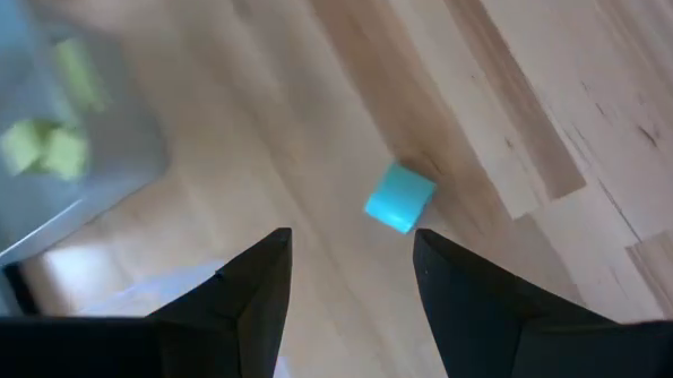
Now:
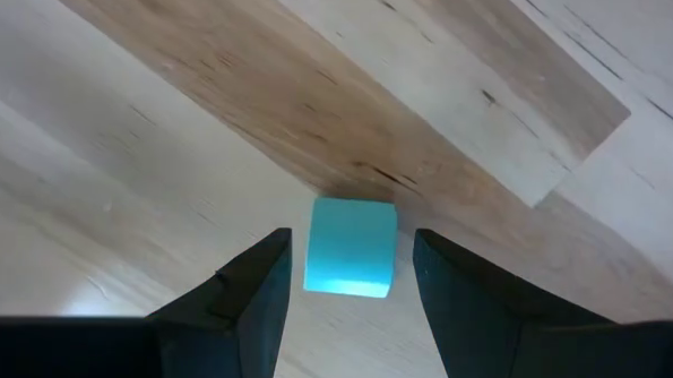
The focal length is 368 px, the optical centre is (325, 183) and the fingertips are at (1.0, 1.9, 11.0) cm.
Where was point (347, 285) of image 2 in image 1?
[389, 217]
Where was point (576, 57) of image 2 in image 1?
[564, 141]
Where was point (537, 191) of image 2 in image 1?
[519, 211]
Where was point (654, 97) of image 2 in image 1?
[602, 181]
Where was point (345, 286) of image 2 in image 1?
[387, 217]
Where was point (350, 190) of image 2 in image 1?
[413, 166]
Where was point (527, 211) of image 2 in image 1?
[510, 220]
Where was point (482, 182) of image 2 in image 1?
[490, 193]
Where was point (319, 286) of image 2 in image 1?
[373, 211]
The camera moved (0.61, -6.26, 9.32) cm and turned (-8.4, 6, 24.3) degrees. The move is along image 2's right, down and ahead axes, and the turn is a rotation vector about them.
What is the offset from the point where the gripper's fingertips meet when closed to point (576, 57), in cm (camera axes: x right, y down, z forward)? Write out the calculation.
In image 1: (564, 141)
Lens distortion: small
Without the rotation = (564, 141) rotated by (8.4, -6, -24.3) degrees = (475, 4)
Shift in x = 475 − 576 = -101 px
Pixels from centre = 475 − 325 = 150 px
Depth = (focal length × move right − pixels from centre × move ahead) / shift = (368 × 0.61 − 150 × 9.32) / (-101) = (224.48 − 1398) / (-101) = -1173.52 / (-101) = 11.6 cm
Right of the camera ≈ 8.0 cm
Down from the camera ≈ -4.1 cm
Offset = (right, down, depth) − fingertips = (8.0, -4.1, 11.6) − (1.0, 1.9, 11.0) = (7.0, -6.0, 0.6) cm
Between the fingers? no
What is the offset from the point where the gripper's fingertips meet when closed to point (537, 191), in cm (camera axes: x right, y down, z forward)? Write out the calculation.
In image 1: (519, 211)
Lens distortion: small
Without the rotation = (519, 211) rotated by (8.4, -6, -24.3) degrees = (459, 87)
Shift in y = 87 − 191 = -104 px
Pixels from centre = 87 − 183 = -96 px
Depth = (focal length × move down − pixels from centre × move ahead) / shift = (368 × (-6.26) − (-96) × 9.32) / (-104) = (-2303.68 − (-894.72)) / (-104) = -1408.96 / (-104) = 13.5 cm
Right of the camera = (x − centre x) × depth / focal length = (537 − 325) × 13.5 / 368 = 7.8 cm
Down from the camera = (y − centre y) × depth / focal length = (191 − 183) × 13.5 / 368 = 0.3 cm
Offset = (right, down, depth) − fingertips = (7.8, 0.3, 13.5) − (1.0, 1.9, 11.0) = (6.8, -1.6, 2.5) cm
Between the fingers? no
